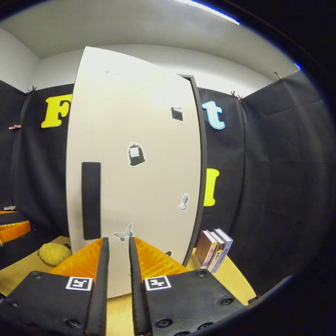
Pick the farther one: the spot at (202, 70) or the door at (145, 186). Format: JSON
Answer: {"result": "spot at (202, 70)"}
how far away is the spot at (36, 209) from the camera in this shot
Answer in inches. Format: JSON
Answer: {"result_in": 26.5}
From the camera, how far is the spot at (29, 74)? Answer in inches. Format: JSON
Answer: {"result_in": 24.3}
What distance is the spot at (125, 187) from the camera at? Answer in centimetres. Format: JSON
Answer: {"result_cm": 26.1}
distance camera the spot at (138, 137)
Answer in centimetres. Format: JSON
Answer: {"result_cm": 28.1}
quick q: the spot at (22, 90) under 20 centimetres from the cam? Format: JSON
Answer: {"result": false}
